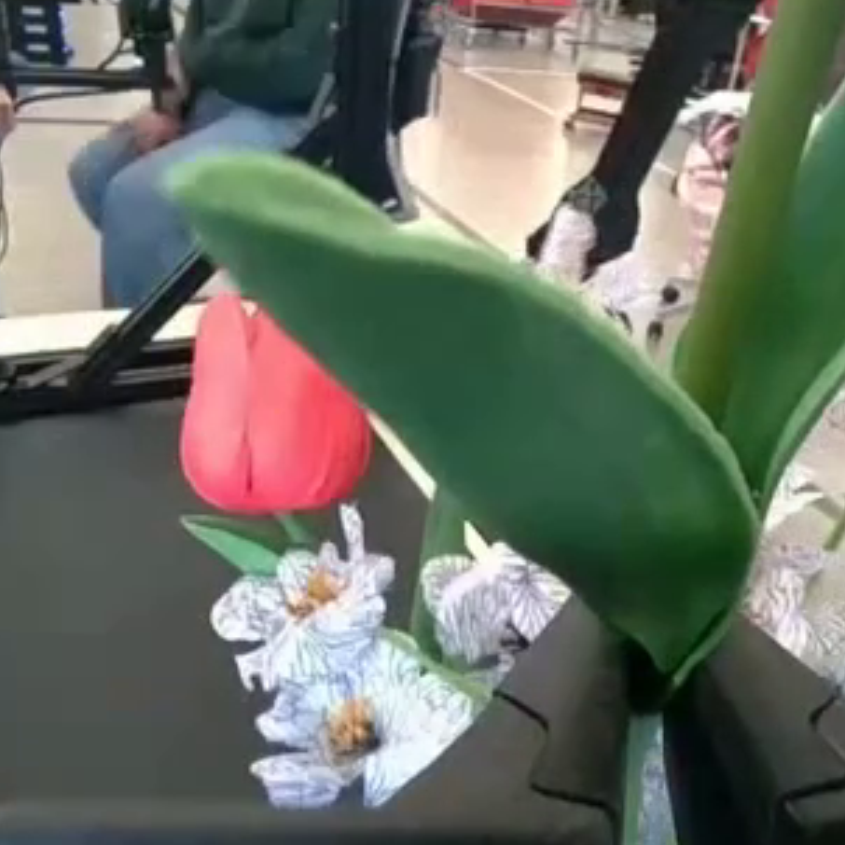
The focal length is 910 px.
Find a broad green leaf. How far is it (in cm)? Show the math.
Location: (574, 451)
Edge pixels: (407, 444), (549, 285)
Size in pixels = √((549 - 407)² + (444 - 285)²) = 213 px
Physical size ≈ 1.8 cm
Distance from the camera = focal length × physical size / size in pixels = 910 × 1.8 / 213 = 7.7 cm
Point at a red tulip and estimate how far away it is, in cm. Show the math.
Location: (278, 435)
Edge pixels: (192, 396), (366, 424)
Size in pixels = √((366 - 192)² + (424 - 396)²) = 176 px
Physical size ≈ 3.4 cm
Distance from the camera = focal length × physical size / size in pixels = 910 × 3.4 / 176 = 17.6 cm
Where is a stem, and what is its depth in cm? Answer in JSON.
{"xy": [768, 172], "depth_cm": 8.8}
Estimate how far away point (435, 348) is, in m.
0.071
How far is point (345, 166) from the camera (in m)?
0.736
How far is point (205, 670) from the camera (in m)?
0.513
